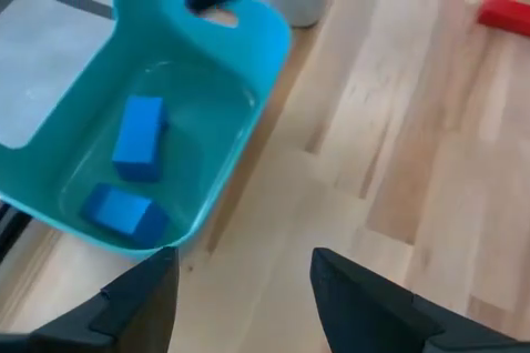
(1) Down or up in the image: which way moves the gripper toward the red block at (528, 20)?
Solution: up
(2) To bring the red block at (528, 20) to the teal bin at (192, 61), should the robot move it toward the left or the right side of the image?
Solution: left
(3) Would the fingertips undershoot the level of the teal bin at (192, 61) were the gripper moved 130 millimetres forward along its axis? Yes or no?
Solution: yes
